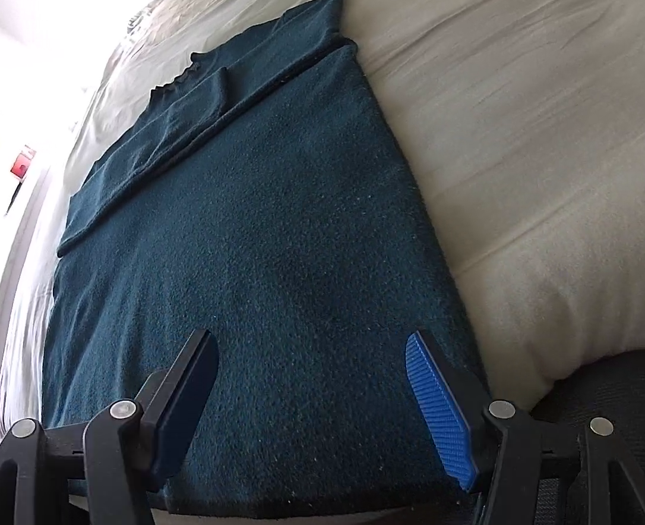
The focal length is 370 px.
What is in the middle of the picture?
It is a dark teal piece of clothing, partly folded and laid flat.
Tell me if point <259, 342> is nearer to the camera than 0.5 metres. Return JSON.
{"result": true}
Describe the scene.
A dark teal garment lies partly folded on a pale, cream-coloured sheet that looks like bedding. Two black gripper fingers reach in from the bottom, one showing a blue ribbed pad. The upper left is very bright, with a small red object near the edge.
